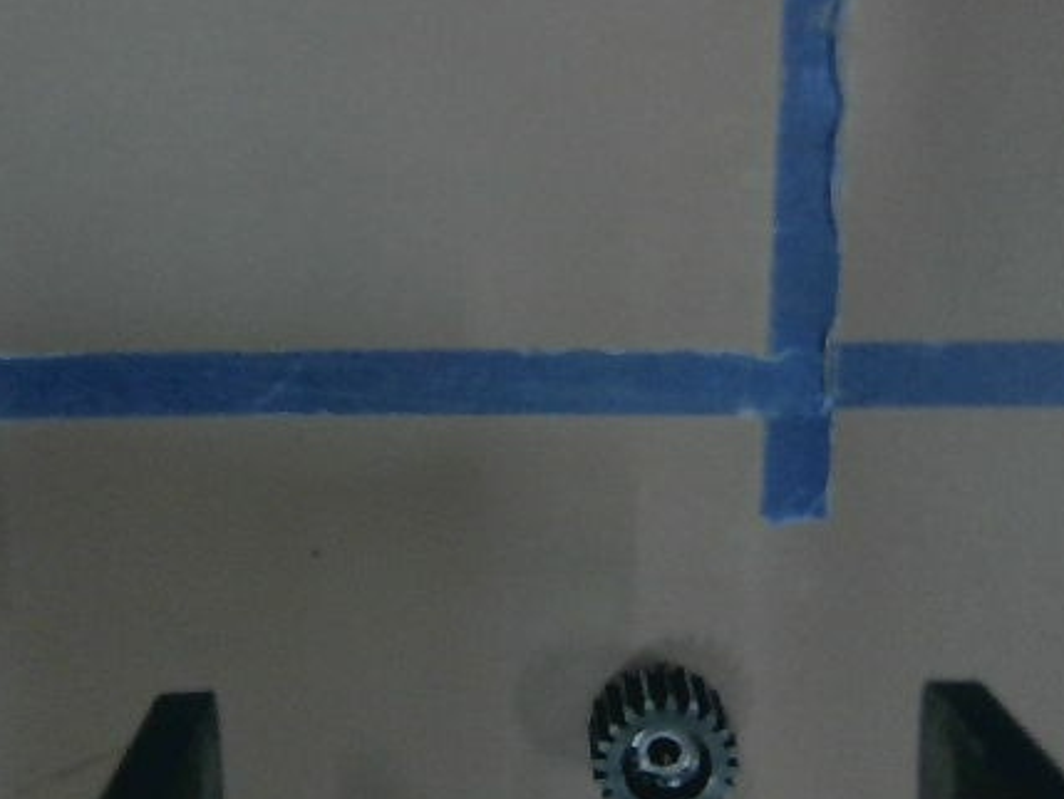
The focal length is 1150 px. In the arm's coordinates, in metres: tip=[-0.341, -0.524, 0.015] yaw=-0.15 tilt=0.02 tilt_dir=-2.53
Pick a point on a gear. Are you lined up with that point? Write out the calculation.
Gear: pixel (665, 750)
Where the gripper would land: (555, 653)
Error right in the image: about 0.016 m
Error up in the image: about -0.014 m
Image right, in the arm's axes = (cos(yaw), sin(yaw)) = (cos(-0.15), sin(-0.15)) = (0.989, -0.149)
Image up, in the arm's axes = (-sin(yaw), cos(yaw)) = (0.149, 0.989)
Move = error right * image right + error up * image up = 0.016 * (0.989, -0.149) + (-0.014) * (0.149, 0.989) = (0.014, -0.016) m
New position = tip + move = (-0.341, -0.524) + (0.014, -0.016) = (-0.327, -0.540) m
Distance to move = sqrt(0.014^2 + (-0.016)^2) = 0.021 m
Lined up (within 0.02 m)? 0.021 >= 0.02, so no
